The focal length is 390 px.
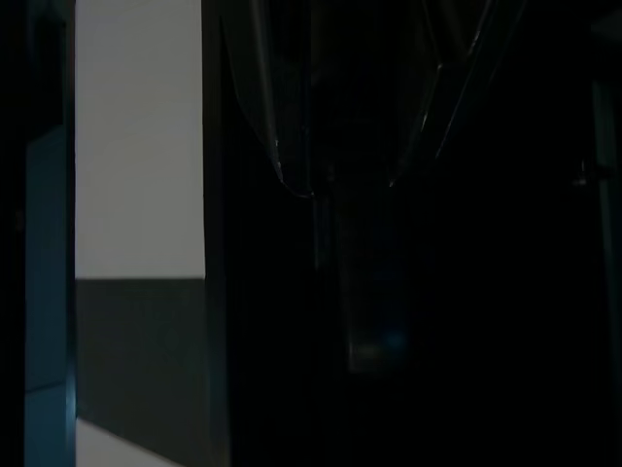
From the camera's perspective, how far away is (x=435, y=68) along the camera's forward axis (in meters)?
0.061

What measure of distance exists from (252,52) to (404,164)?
1.41 inches

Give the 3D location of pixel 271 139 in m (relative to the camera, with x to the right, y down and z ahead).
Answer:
(-0.007, -0.018, 0.072)

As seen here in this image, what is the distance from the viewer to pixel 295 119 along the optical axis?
0.219 feet

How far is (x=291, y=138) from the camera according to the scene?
7.0 cm

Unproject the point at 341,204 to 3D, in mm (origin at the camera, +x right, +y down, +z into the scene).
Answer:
(7, -7, 86)

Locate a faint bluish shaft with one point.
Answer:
[369, 291]

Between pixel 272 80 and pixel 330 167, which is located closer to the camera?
pixel 272 80

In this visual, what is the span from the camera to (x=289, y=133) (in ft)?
0.228

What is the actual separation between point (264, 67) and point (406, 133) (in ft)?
0.099

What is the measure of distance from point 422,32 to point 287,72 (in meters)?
0.023

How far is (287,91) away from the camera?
0.063 metres

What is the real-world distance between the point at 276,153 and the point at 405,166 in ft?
0.085

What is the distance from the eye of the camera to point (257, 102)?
6.7 centimetres

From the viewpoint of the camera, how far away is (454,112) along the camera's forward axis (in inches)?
2.63

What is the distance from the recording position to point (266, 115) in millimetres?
68
